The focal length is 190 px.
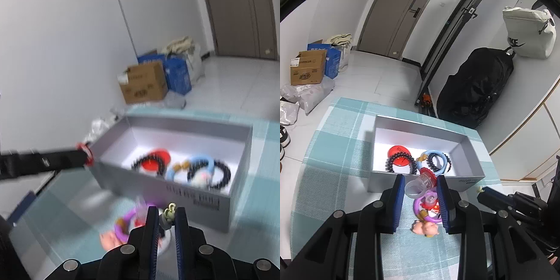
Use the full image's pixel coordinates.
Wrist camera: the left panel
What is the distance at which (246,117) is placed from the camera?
0.286 meters

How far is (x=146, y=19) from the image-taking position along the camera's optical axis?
1307mm

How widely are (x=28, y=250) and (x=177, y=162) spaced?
0.252 metres

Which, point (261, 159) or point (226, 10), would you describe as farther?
point (226, 10)

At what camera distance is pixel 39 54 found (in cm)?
81.4

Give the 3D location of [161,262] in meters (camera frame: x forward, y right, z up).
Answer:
(0.145, 0.016, -0.112)

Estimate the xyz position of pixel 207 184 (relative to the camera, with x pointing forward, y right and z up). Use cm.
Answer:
(19.0, 7.3, -4.8)

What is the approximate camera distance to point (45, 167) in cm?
13.0

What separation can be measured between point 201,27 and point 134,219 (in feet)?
8.086

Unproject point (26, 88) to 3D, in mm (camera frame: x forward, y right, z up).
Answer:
(812, -586, 279)

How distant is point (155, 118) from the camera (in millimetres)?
248

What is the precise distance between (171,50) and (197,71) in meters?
0.316

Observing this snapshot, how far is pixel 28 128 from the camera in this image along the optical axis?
85.7 cm

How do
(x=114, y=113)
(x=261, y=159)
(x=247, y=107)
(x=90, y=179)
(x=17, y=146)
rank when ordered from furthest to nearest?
1. (x=114, y=113)
2. (x=247, y=107)
3. (x=17, y=146)
4. (x=90, y=179)
5. (x=261, y=159)

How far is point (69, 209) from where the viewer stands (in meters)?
0.239

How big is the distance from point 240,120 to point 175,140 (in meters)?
0.130

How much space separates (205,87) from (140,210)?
1455 mm

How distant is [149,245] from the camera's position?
2.97 inches

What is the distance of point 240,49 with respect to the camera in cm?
192.4

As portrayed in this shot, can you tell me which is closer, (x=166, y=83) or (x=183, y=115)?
(x=183, y=115)

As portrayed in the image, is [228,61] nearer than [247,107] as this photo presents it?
No

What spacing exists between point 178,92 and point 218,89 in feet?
1.078

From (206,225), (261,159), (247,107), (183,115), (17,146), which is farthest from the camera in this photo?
(247,107)
